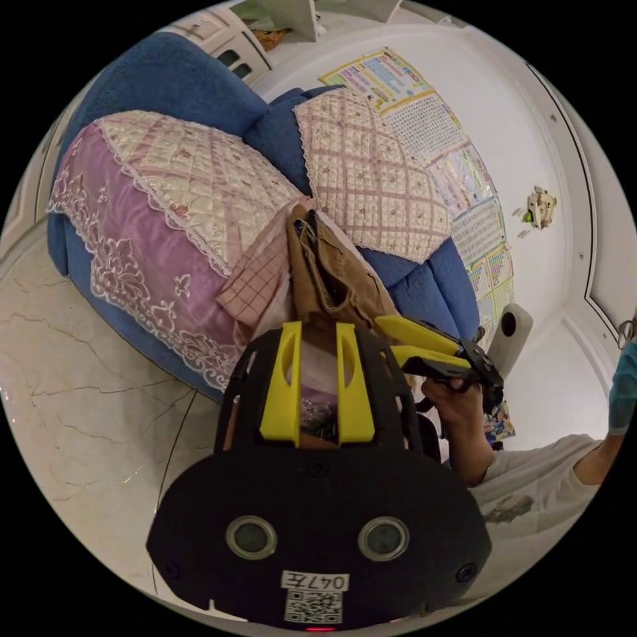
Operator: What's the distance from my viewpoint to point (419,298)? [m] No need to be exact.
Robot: Roughly 1.82 m
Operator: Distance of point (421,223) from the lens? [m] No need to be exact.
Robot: Roughly 1.41 m
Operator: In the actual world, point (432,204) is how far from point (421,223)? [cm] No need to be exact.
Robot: Roughly 26 cm
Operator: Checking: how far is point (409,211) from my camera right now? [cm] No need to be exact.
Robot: Roughly 132 cm
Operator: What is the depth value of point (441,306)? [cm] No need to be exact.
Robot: Roughly 193 cm
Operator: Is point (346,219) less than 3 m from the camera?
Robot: Yes
